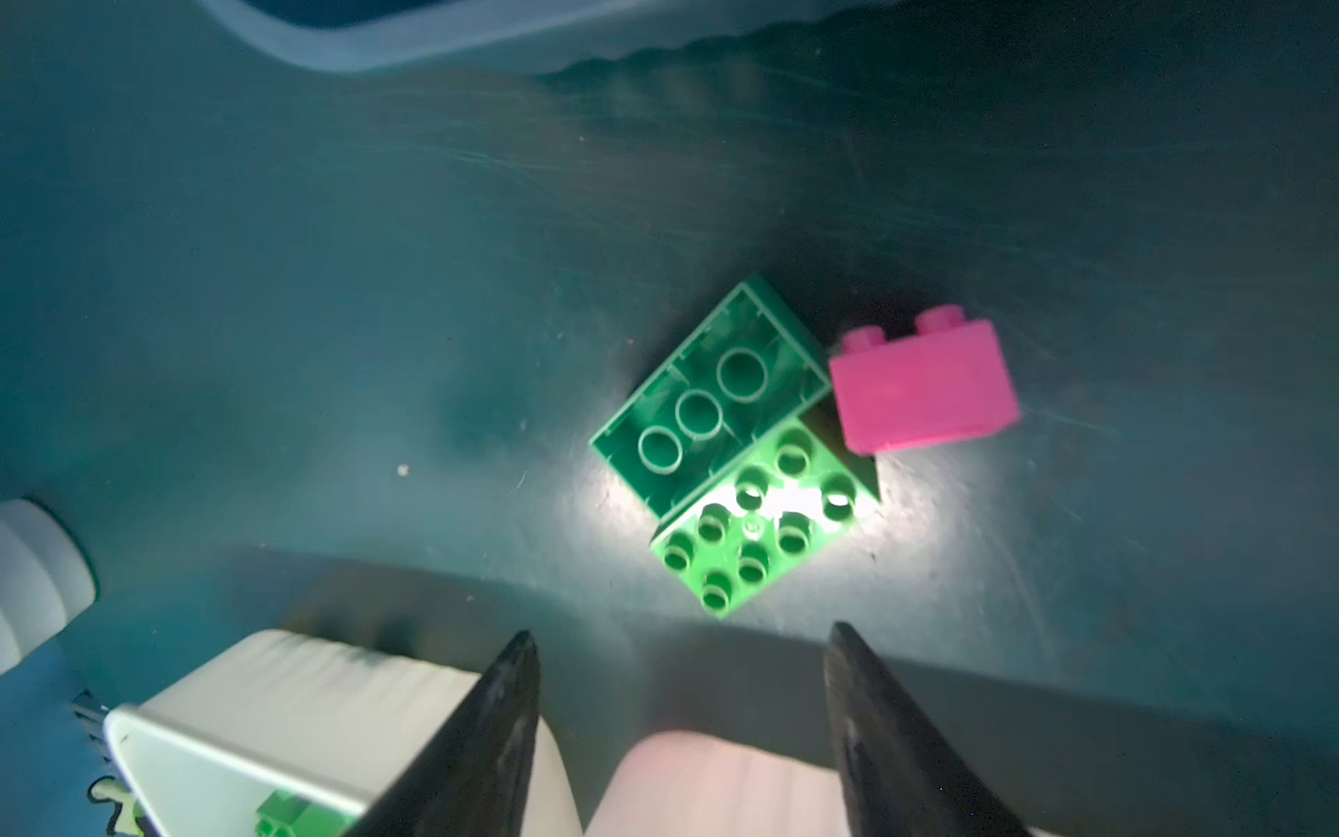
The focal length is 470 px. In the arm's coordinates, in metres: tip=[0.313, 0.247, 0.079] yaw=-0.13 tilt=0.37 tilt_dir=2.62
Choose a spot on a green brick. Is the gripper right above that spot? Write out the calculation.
Green brick: pixel (741, 376)
Spot straight below the gripper: (717, 532)
Error right in the picture ≈ 0.003 m
Error up in the picture ≈ 0.043 m
Picture right, in the arm's axes = (cos(yaw), sin(yaw)) = (cos(-0.13), sin(-0.13)) = (0.992, -0.130)
Picture up, in the arm's axes = (-sin(yaw), cos(yaw)) = (0.130, 0.992)
Move = error right × picture right + error up × picture up = 0.003 × (0.992, -0.130) + 0.043 × (0.130, 0.992) = (0.009, 0.042) m
Target = tip + move = (0.313, 0.247) + (0.009, 0.042) = (0.322, 0.289) m
Length of the move = √(0.009² + 0.042²) = 0.043 m
Lined up (within 0.02 m)? 0.043 ≥ 0.02, so no
